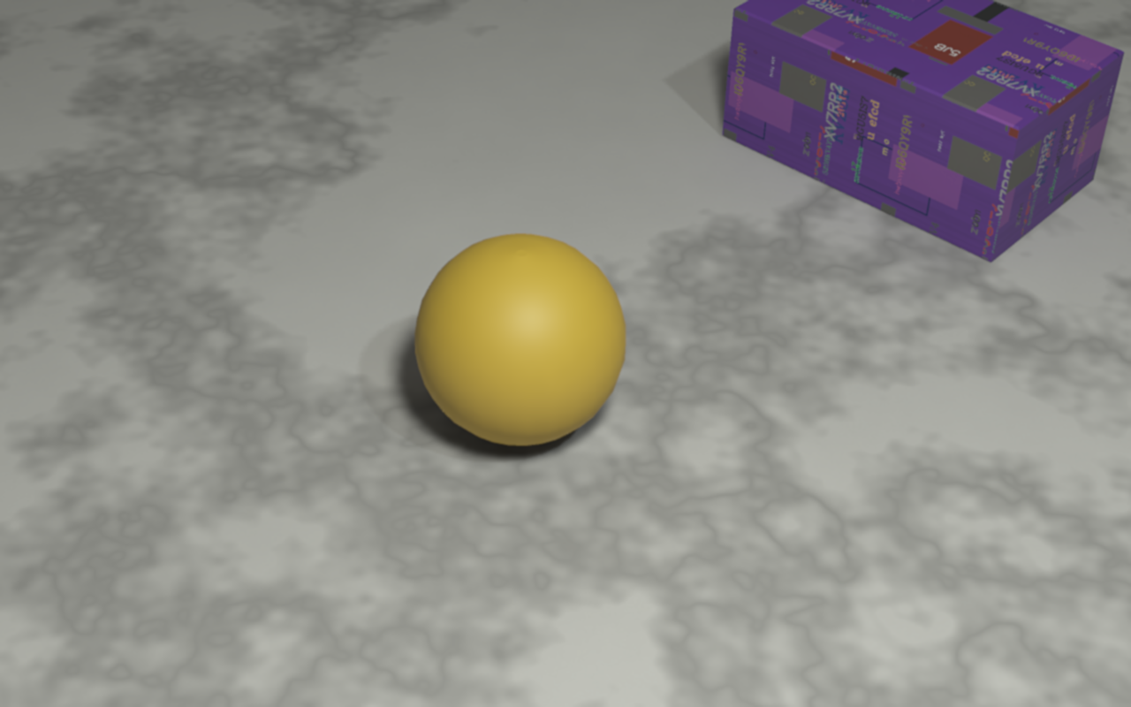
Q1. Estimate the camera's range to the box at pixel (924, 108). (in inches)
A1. 26 in

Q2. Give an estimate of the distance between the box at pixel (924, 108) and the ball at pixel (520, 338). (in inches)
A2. 8 in

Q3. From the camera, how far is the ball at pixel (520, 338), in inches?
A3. 22 in

